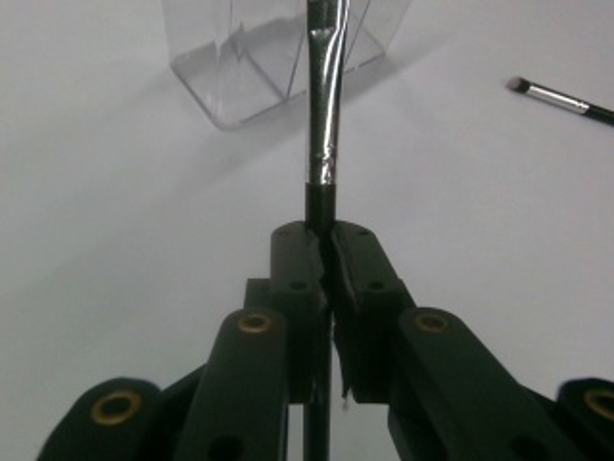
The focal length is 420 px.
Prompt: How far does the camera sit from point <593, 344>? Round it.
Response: 21 centimetres

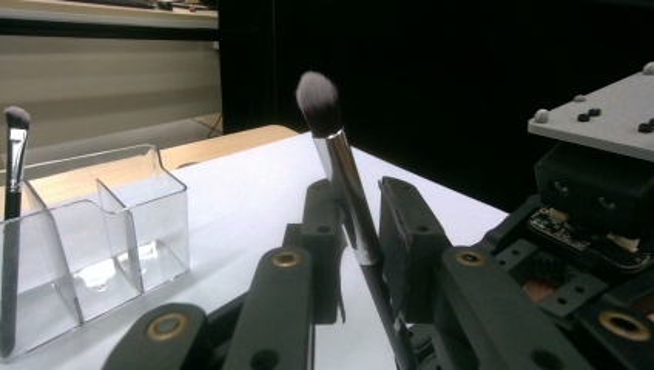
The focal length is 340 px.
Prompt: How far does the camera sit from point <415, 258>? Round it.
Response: 7 centimetres

